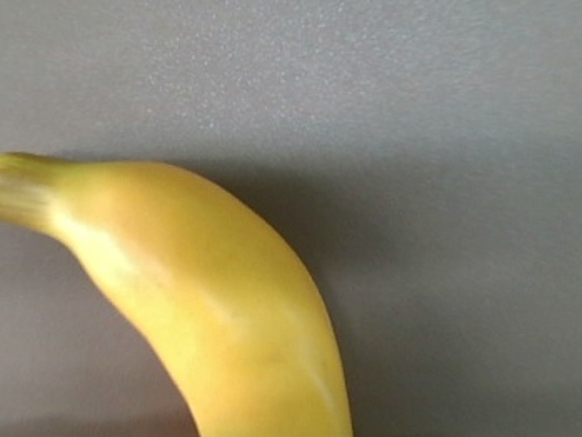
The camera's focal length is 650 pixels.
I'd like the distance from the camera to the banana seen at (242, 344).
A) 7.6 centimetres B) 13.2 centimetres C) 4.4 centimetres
B

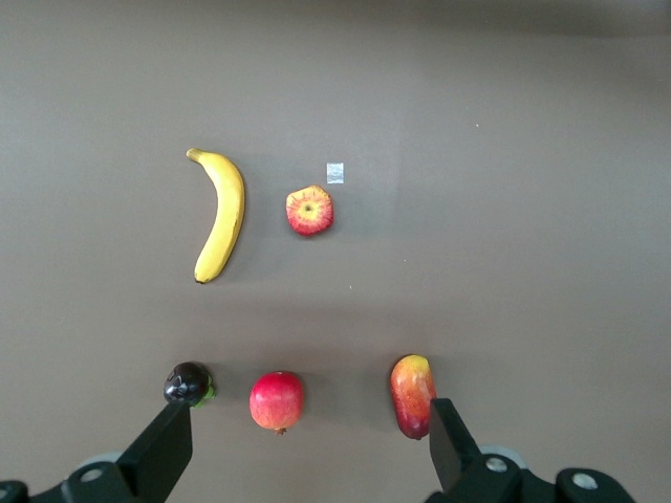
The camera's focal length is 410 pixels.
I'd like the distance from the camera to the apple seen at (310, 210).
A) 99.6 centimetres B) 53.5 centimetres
B

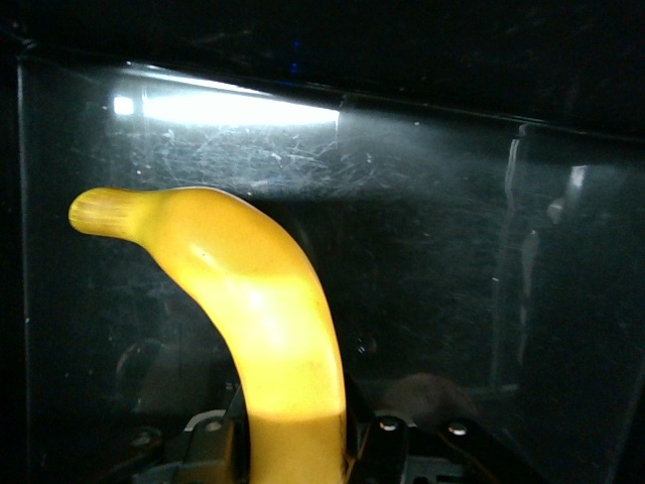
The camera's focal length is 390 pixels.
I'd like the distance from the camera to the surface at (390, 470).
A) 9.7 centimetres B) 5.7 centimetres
A

